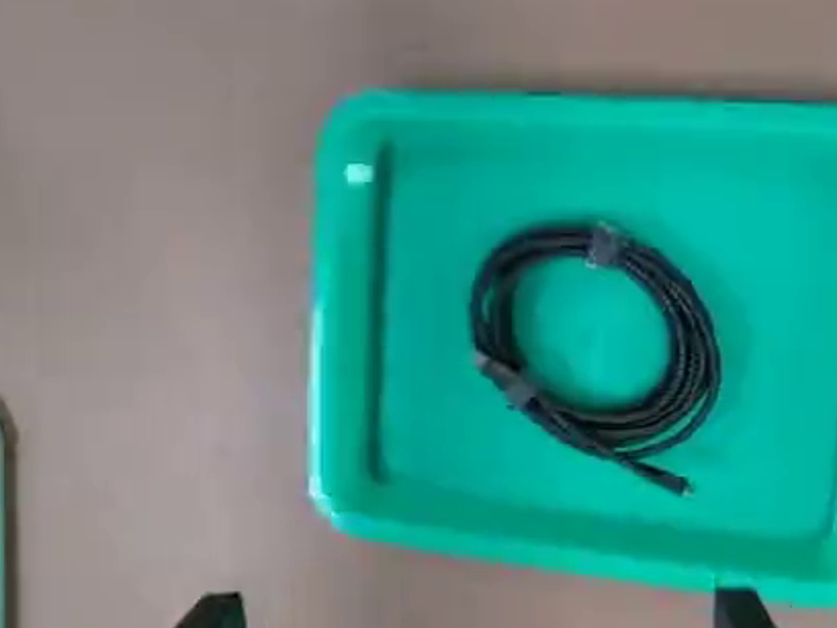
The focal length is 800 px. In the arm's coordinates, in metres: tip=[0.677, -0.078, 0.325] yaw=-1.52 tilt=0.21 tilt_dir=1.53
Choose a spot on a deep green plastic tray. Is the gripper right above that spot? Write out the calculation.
Deep green plastic tray: at (797, 498)
Spot straight below the gripper: (632, 359)
Offset right in the image ≈ 0.093 m
Offset up in the image ≈ -0.077 m
Image right, in the arm's axes = (cos(yaw), sin(yaw)) = (cos(-1.52), sin(-1.52)) = (0.051, -0.999)
Image up, in the arm's axes = (-sin(yaw), cos(yaw)) = (0.999, 0.051)
Move = offset right × image right + offset up × image up = 0.093 × (0.051, -0.999) + (-0.077) × (0.999, 0.051) = (-0.072, -0.097) m
Target = tip + move = (0.677, -0.078) + (-0.072, -0.097) = (0.605, -0.175) m
Distance to move = √((-0.072)² + (-0.097)²) = 0.121 m
Lined up (within 0.02 m)? 0.121 ≥ 0.02, so no
